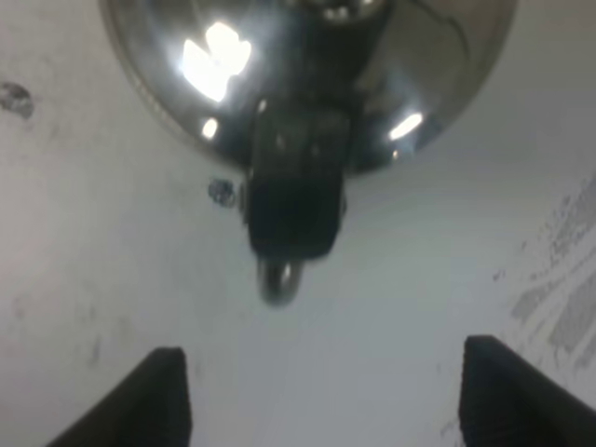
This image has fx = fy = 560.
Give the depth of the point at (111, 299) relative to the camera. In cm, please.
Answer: approx. 19.7 cm
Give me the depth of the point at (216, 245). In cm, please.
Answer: approx. 19.7 cm
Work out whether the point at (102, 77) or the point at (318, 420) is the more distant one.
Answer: the point at (318, 420)
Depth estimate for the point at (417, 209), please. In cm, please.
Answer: approx. 20.1 cm
